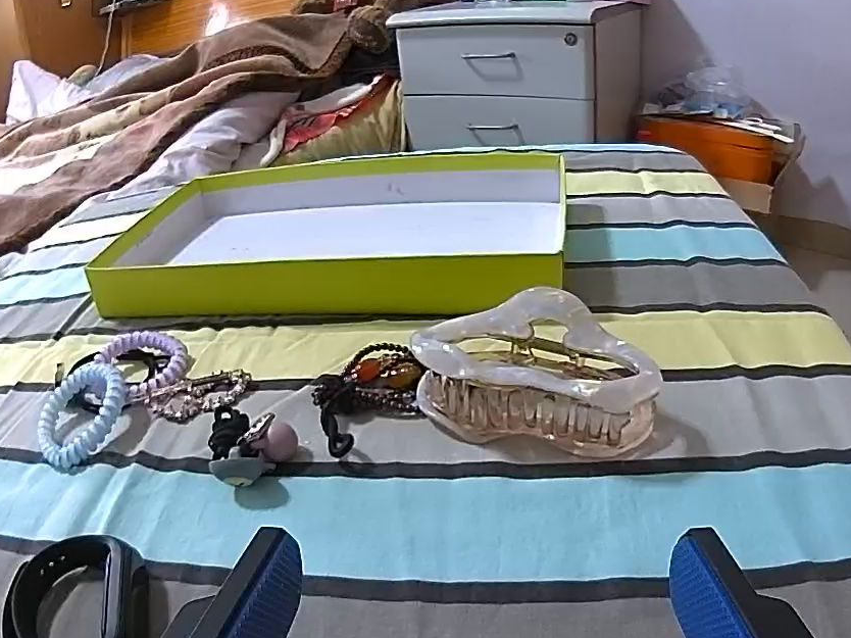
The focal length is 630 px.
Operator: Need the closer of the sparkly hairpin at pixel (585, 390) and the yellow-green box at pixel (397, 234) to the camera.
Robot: sparkly hairpin
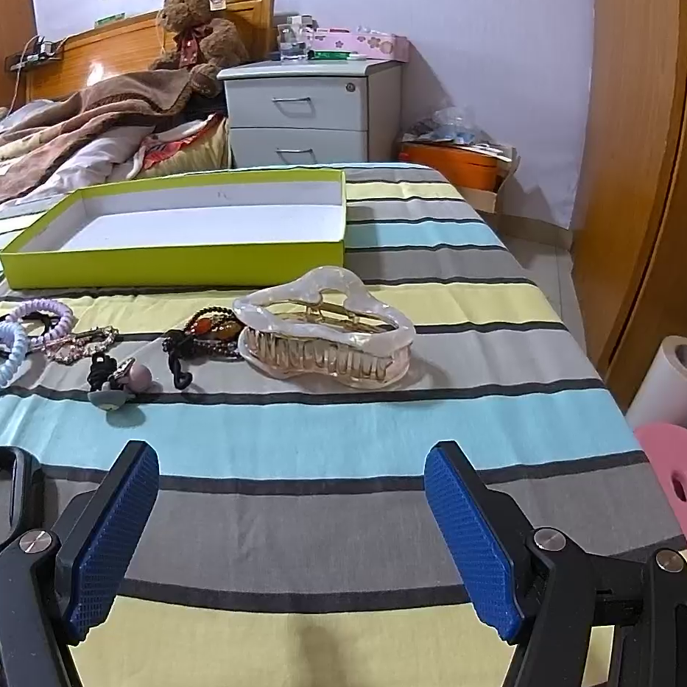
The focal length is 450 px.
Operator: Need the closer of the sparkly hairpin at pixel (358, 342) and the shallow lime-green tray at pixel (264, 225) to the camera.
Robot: sparkly hairpin
